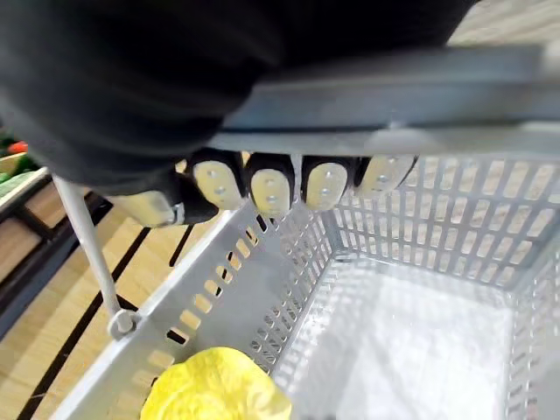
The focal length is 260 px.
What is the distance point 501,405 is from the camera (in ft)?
0.721

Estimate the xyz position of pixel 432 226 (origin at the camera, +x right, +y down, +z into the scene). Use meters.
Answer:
(0.162, 0.006, 0.268)

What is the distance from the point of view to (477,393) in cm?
23.2

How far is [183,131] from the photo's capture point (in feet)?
0.197

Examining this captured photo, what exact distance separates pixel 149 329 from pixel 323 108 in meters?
0.158

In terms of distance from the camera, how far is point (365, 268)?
13.66 inches

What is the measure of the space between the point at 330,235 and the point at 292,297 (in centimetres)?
9.9

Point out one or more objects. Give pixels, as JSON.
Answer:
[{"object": "cabbage", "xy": [214, 395]}]

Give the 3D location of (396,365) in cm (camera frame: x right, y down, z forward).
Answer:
(12.5, 14.7, 26.6)

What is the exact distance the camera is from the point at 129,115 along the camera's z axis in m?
0.051

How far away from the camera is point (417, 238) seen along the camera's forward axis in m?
0.290

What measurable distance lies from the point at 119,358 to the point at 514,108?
0.605ft

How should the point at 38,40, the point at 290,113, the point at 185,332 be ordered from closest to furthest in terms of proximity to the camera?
the point at 38,40
the point at 290,113
the point at 185,332

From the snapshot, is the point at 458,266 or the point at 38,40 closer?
the point at 38,40

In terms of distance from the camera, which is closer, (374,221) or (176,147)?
(176,147)

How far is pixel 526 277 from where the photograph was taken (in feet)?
0.801

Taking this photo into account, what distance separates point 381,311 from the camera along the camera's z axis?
30.4 cm

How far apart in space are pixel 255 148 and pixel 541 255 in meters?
0.283
